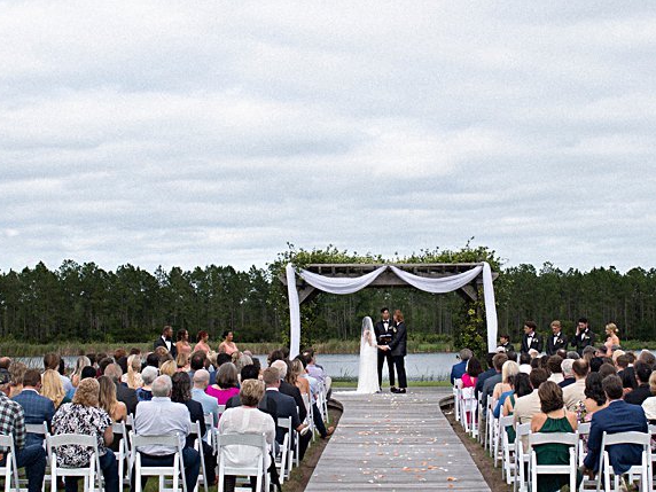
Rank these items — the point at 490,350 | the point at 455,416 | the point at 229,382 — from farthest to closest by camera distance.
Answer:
the point at 490,350
the point at 455,416
the point at 229,382

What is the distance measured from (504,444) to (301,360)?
5.13 m

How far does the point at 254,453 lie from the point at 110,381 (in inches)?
60.3

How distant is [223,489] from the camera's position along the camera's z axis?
1011cm

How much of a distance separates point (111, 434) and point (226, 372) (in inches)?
74.1

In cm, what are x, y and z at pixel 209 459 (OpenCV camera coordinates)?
(-120, 217, 1184)

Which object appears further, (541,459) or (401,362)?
(401,362)

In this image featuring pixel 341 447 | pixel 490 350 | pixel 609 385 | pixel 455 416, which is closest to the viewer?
pixel 609 385

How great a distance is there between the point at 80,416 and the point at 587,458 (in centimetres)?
446

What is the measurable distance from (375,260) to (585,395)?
13640 mm

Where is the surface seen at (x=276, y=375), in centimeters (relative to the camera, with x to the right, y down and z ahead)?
(-52, 134, 1192)

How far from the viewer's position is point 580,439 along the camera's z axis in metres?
10.2

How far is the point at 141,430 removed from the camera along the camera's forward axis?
1003cm

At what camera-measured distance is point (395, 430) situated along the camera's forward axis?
54.9ft

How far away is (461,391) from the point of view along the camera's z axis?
56.1 feet

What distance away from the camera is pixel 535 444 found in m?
9.72

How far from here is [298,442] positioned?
517 inches

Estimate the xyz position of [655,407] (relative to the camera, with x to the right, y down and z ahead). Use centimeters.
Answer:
(303, 150, 1046)

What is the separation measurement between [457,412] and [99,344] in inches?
1791

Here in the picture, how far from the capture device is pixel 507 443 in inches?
457

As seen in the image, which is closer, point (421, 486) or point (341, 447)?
point (421, 486)

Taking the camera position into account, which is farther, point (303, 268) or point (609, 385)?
point (303, 268)

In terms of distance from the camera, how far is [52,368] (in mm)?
11668
